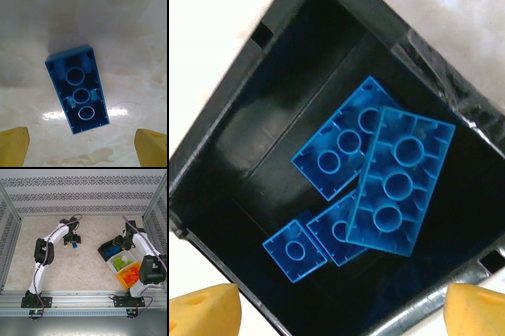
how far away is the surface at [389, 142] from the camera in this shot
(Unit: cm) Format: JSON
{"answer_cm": 14.4}
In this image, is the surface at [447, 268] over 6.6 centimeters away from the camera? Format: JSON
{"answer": true}
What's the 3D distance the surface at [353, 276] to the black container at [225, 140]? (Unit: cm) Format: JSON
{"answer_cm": 12.1}
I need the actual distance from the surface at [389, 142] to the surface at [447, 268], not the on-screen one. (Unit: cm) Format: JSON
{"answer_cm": 5.8}
